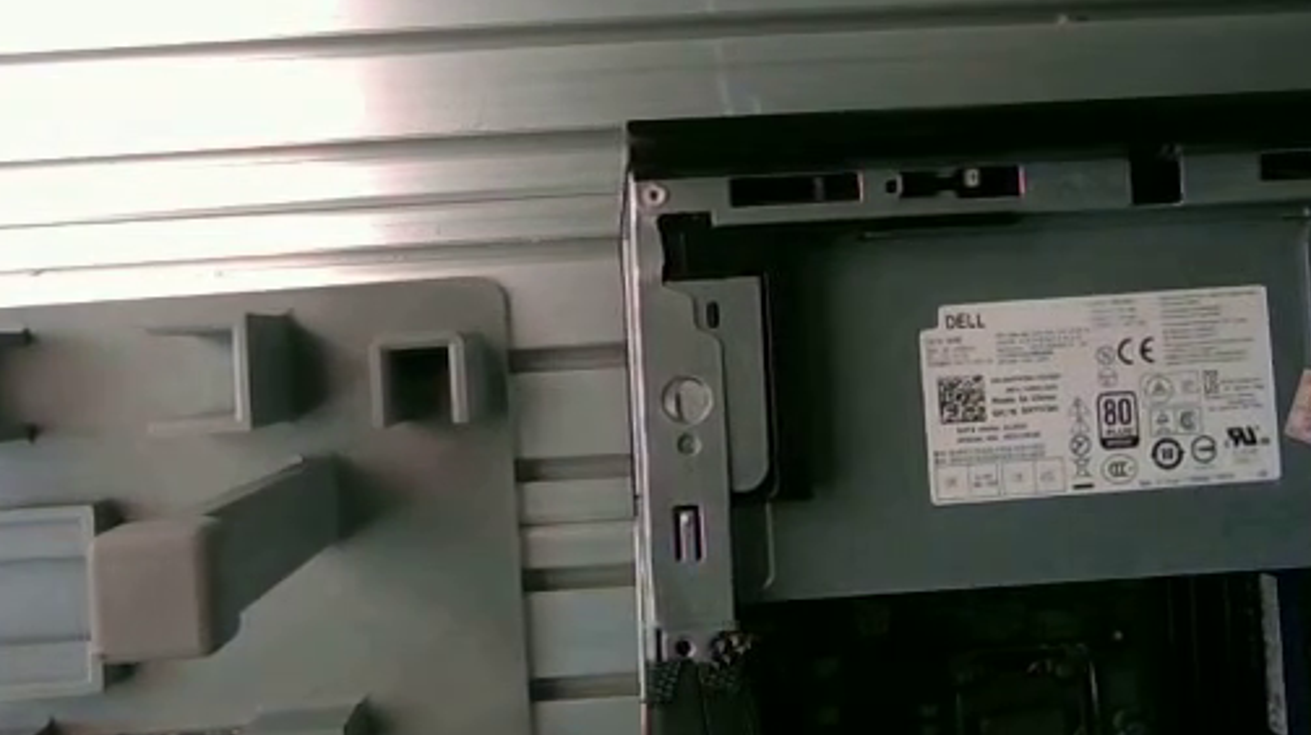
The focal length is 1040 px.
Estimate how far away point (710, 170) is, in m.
0.21
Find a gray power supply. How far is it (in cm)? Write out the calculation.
Position in the image: (1028, 418)
Endpoints: (1023, 221), (1046, 580)
Size in the image = sqrt((1046 - 1023)^2 + (580 - 221)^2) = 360 px
Physical size ≈ 7.7 cm
Distance = focal length * physical size / size in the image = 1040 * 7.7 / 360 = 22.2 cm
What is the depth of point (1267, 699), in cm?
34.3
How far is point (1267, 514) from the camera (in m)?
0.22
